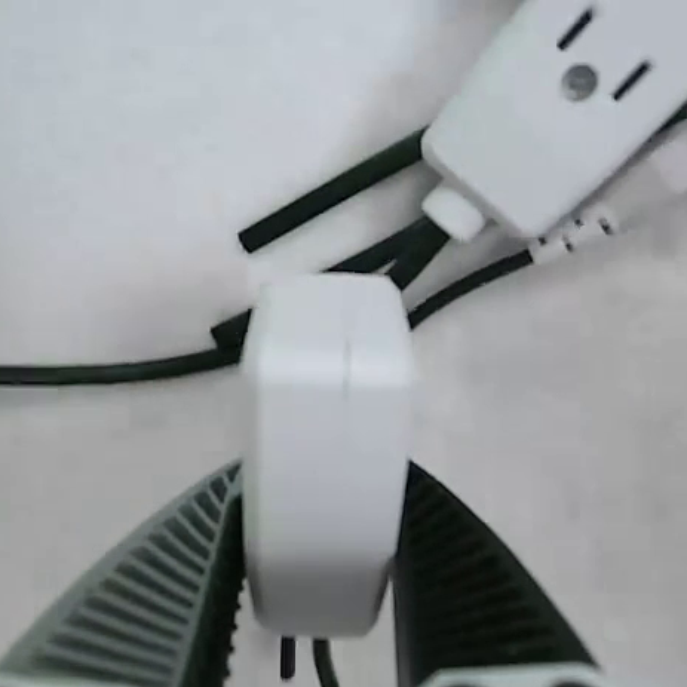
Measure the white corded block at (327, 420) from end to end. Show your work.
Actual size ≈ 5.8 cm
Endpoints: (327, 276), (327, 635)
Apparent size = 635 - 276 = 359 px
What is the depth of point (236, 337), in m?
0.132
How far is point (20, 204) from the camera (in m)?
0.127
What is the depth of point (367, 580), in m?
0.103
